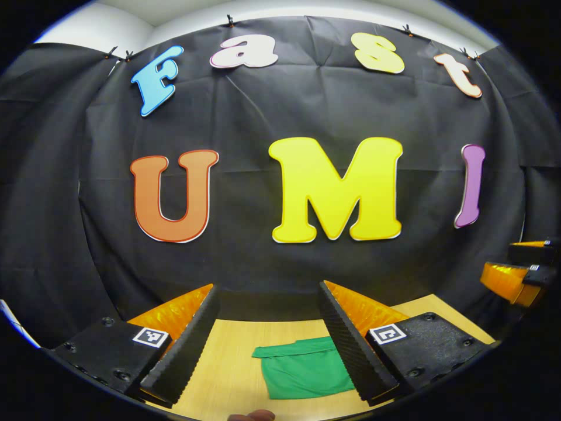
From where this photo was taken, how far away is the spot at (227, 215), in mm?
344 millimeters
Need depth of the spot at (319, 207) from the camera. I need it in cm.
35.4 centimeters
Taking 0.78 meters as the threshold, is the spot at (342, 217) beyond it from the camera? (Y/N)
N
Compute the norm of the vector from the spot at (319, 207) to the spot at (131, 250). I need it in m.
0.454 meters
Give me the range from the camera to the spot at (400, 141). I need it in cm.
34.4 centimeters
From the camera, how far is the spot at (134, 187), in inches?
12.9 inches
